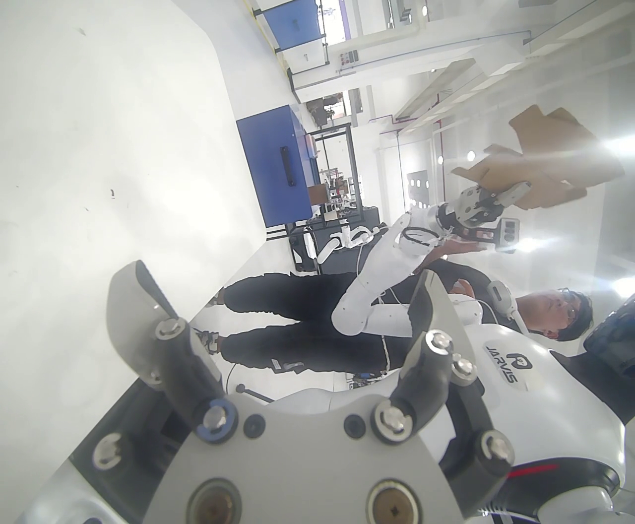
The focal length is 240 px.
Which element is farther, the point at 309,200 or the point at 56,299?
the point at 309,200

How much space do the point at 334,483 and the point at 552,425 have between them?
424 mm

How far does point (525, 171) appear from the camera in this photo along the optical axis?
0.296m

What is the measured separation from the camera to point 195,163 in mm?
470

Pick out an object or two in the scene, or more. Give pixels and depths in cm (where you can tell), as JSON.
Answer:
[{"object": "blue cabinet", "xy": [277, 163], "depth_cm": 85.9}, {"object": "carton", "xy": [549, 163]}]

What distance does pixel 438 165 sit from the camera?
6820 mm

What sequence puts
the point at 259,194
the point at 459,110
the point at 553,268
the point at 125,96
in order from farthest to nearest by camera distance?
the point at 459,110 → the point at 553,268 → the point at 259,194 → the point at 125,96

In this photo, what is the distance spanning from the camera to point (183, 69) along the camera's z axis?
0.471 meters

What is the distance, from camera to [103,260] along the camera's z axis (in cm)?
25.7

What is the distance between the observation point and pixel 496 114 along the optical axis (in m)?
4.842

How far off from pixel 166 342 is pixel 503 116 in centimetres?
691.9

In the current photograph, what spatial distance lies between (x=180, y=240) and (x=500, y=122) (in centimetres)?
680.3

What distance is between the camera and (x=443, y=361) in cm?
7.0

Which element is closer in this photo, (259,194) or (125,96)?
(125,96)

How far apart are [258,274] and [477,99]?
6619mm

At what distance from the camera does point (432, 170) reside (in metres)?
6.942

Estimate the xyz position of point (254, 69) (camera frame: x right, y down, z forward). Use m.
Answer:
(-0.752, -2.642, 3.155)

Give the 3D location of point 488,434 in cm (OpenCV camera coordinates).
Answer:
(5.2, 5.0, 6.4)
